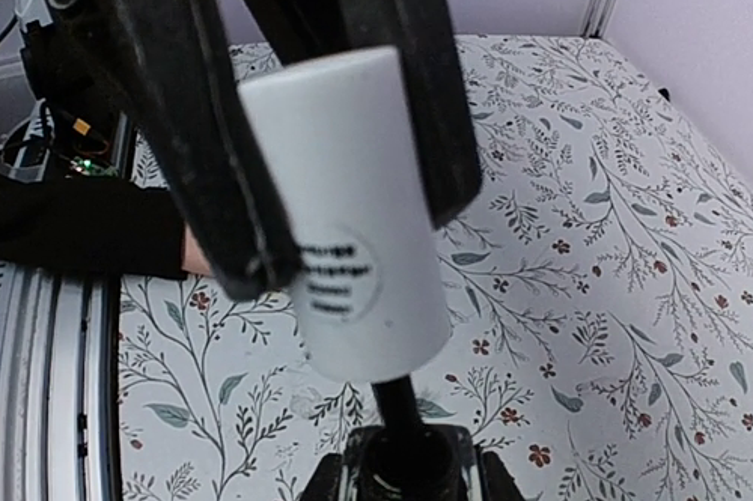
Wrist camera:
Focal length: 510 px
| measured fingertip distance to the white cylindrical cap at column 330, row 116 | 8.0 centimetres. |
